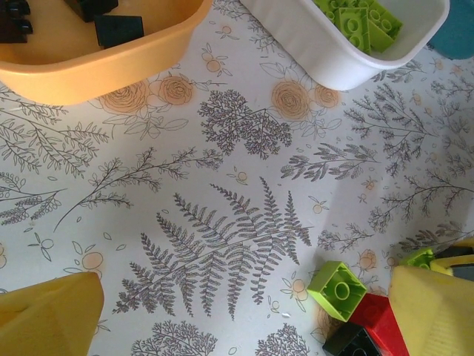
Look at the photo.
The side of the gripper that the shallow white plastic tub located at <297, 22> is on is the right.
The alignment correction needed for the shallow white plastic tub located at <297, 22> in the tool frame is 0.045 meters to the right and 0.084 meters up.
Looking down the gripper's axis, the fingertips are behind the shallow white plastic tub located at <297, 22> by 0.201 meters.
